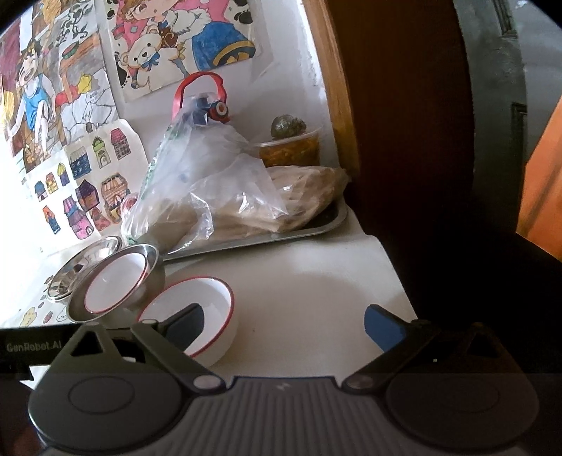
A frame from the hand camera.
[request] Is point (289, 225) more than 65 cm from where the picture was taken? (yes/no)
[reply] no
[request] Is point (411, 131) more than 20 cm from where the picture was taken? (yes/no)
[reply] yes
[request] Is point (464, 116) more than 63 cm from where the picture was taken? (yes/no)
[reply] no
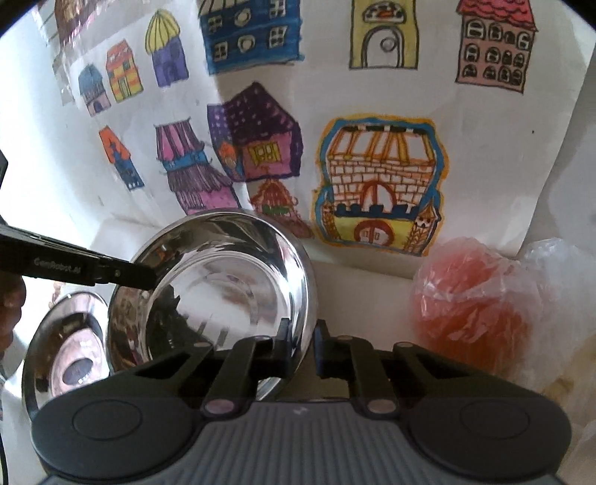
[request] Is point (379, 175) more than 22 cm from where the picture was taken? (yes/no)
[reply] no
[request] Is point (339, 275) more than 10 cm from where the picture was taken? (yes/no)
[reply] yes
[request] Is point (266, 75) more than 30 cm from where the picture was taken? (yes/no)
[reply] no
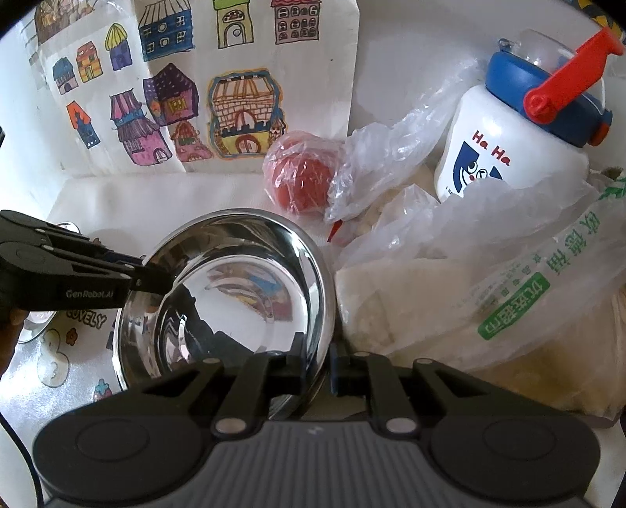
[request] Is point (210, 237) more than 9.7 cm from where the picture was taken? (yes/no)
[reply] yes
[request] Is point (138, 344) more than 35 cm from where the picture was taken? (yes/no)
[reply] no
[request] Is point (159, 319) more than 8.6 cm from where the picture was taken? (yes/no)
[reply] yes
